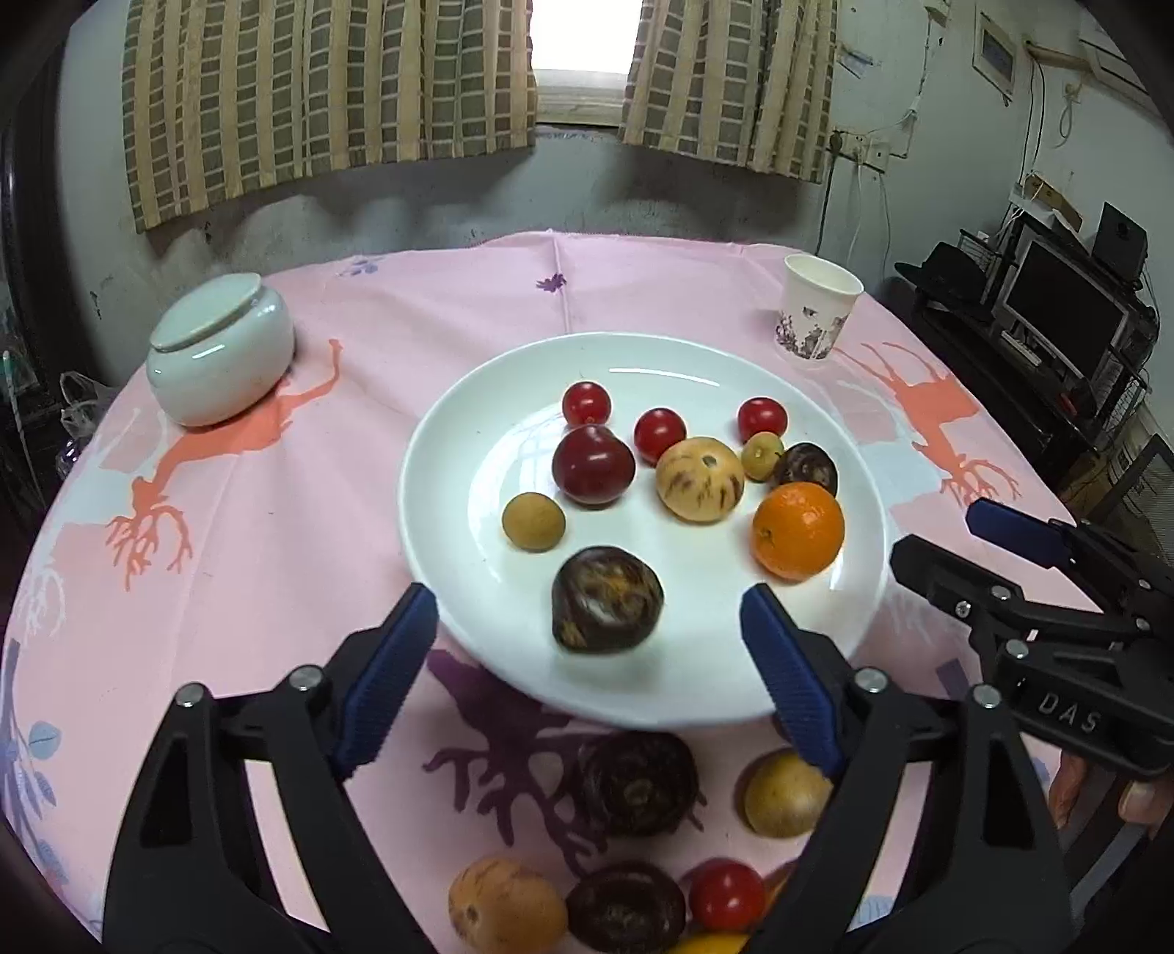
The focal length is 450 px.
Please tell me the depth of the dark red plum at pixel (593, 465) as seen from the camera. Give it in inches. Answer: approximately 8.5 inches
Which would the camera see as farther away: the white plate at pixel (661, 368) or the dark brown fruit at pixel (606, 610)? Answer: the white plate
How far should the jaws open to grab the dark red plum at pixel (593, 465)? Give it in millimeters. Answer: approximately 40 millimeters
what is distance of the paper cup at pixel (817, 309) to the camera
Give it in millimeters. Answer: approximately 313 millimeters
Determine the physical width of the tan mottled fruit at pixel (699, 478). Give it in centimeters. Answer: approximately 4.5 centimeters
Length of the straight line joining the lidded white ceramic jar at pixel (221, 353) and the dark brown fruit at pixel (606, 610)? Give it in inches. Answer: approximately 12.1 inches
